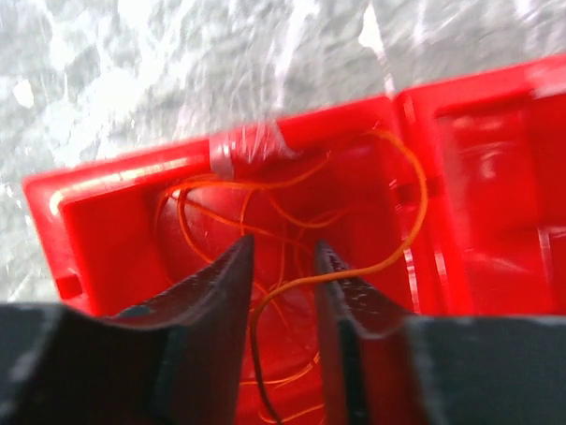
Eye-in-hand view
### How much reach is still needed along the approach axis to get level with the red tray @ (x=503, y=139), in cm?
The red tray @ (x=503, y=139) is 8.3 cm ahead.

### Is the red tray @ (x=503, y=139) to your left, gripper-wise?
no

